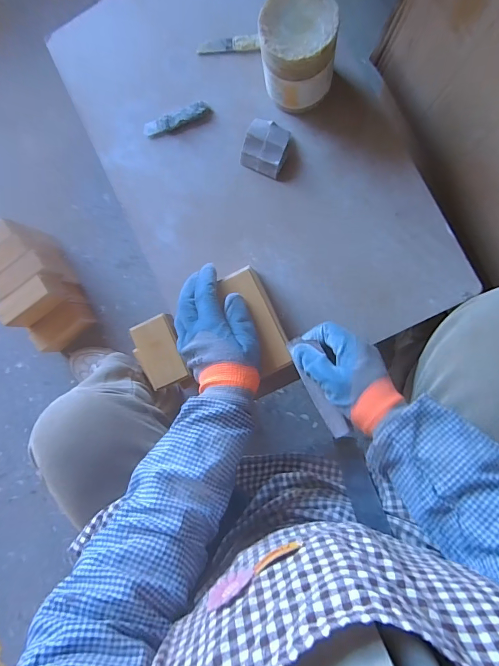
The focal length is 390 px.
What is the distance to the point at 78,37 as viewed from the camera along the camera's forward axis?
53.0 centimetres

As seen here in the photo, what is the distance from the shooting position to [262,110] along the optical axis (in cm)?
50.7

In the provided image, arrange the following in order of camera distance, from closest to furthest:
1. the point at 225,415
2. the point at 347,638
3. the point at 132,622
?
the point at 347,638
the point at 132,622
the point at 225,415

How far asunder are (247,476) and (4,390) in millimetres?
774

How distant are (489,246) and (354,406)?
0.30m

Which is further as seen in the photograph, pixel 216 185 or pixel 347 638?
pixel 216 185

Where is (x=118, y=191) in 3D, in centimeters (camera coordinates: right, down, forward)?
(-18.2, -19.5, 53.2)

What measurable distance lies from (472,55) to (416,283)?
24.3 cm

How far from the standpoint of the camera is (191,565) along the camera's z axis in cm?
34.6

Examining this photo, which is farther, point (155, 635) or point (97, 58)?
point (97, 58)

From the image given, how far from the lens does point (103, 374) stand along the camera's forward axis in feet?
2.07

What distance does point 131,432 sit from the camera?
46.9 centimetres

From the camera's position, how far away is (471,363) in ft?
1.33

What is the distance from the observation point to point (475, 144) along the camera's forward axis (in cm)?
46.3

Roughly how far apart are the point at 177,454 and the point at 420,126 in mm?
519

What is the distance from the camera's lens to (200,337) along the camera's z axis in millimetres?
434

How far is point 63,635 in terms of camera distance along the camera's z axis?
0.28 meters

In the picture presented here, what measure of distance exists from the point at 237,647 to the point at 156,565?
4.84 inches

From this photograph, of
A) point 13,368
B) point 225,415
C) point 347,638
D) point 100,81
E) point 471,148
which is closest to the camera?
point 347,638

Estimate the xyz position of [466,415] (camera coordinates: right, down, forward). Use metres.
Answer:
(0.218, 0.082, 0.405)

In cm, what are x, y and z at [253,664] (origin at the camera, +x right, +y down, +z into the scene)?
(0.2, 17.0, 20.9)

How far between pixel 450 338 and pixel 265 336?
0.20 m

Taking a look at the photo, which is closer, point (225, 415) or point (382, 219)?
point (225, 415)
